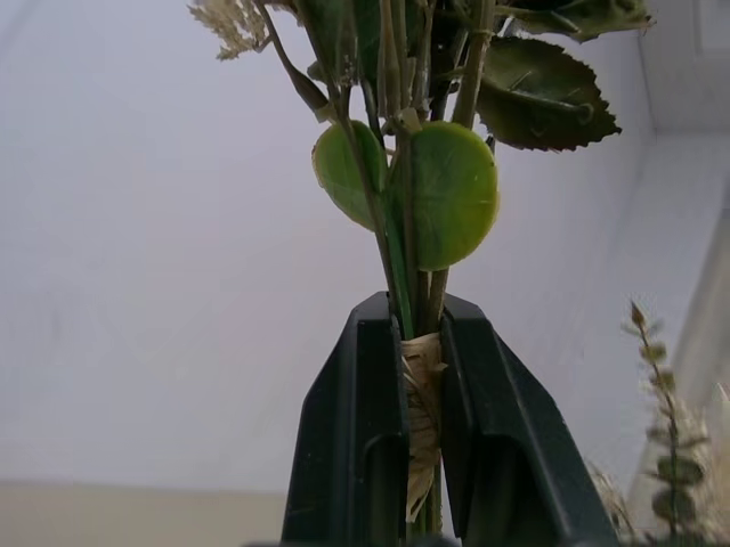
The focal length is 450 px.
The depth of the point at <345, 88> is 0.086 m.
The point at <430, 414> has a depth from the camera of 0.080 m.
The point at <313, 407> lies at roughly 0.067 m from the camera.
